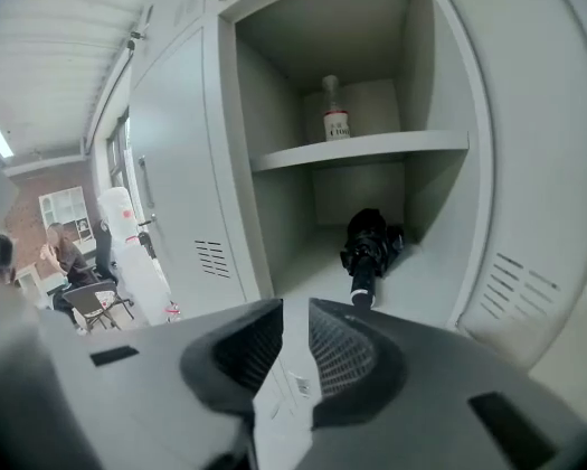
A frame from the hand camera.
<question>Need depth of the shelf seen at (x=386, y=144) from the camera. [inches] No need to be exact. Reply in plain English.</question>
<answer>The camera is separated from the shelf seen at (x=386, y=144) by 6 inches.</answer>
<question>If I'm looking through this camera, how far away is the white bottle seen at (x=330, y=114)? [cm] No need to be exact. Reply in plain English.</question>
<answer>The z-distance from the camera to the white bottle seen at (x=330, y=114) is 32 centimeters.</answer>
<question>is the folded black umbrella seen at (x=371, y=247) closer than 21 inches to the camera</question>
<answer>Yes.</answer>
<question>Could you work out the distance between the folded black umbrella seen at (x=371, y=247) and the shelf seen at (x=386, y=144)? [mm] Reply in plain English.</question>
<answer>Going straight from the folded black umbrella seen at (x=371, y=247) to the shelf seen at (x=386, y=144) covers 164 millimeters.</answer>
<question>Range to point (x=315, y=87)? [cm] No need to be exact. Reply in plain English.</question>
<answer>The distance from the camera to point (x=315, y=87) is 39 centimeters.</answer>
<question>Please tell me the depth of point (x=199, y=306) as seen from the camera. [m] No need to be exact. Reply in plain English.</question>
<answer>Point (x=199, y=306) lies at roughly 0.34 meters from the camera.</answer>
